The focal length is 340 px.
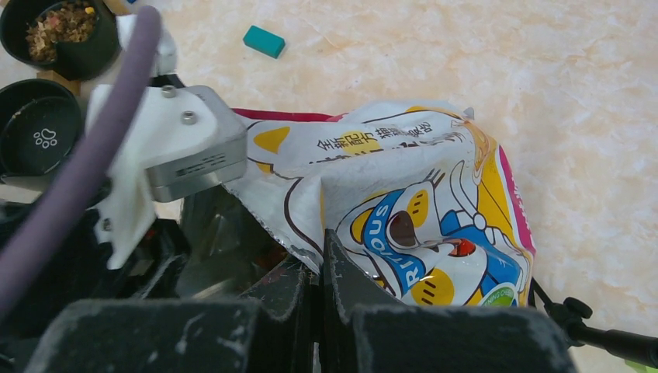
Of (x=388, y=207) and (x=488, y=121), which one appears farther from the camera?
(x=488, y=121)

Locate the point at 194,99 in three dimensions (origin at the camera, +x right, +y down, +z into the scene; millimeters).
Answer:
(-54, -36, 134)

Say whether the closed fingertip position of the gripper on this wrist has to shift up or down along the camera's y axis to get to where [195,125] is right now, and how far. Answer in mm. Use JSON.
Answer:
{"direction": "up", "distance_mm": 44}

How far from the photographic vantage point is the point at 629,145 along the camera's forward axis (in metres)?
0.400

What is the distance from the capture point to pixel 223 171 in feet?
0.449

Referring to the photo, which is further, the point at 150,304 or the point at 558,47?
the point at 558,47

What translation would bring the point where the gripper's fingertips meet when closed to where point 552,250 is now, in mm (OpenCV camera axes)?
(256, 49, 226)

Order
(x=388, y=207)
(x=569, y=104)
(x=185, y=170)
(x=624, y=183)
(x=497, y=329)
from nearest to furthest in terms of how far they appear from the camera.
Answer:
(x=497, y=329), (x=185, y=170), (x=388, y=207), (x=624, y=183), (x=569, y=104)

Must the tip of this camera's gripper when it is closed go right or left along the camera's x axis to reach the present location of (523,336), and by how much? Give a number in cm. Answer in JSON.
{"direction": "right", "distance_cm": 2.2}

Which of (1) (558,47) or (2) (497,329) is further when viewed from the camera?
(1) (558,47)

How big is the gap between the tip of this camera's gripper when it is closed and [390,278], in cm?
5.3

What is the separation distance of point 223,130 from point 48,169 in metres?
0.395

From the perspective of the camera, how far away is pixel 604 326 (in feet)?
1.166

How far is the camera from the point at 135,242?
131mm

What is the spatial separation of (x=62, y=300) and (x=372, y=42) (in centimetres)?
42.6

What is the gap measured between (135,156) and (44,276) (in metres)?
0.063

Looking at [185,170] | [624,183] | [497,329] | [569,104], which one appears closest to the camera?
[497,329]

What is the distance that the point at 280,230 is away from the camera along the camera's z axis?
0.128m

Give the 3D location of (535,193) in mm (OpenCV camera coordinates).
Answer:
(242, 6, 390)

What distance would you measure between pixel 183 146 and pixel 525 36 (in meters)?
0.484

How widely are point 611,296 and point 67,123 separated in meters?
0.660

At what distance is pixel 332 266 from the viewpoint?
0.098 m

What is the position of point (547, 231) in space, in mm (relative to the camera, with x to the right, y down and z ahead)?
(250, 48, 381)

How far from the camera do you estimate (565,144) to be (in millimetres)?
403

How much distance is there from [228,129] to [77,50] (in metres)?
0.404

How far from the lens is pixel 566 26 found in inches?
17.33

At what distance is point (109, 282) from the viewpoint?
0.129 m
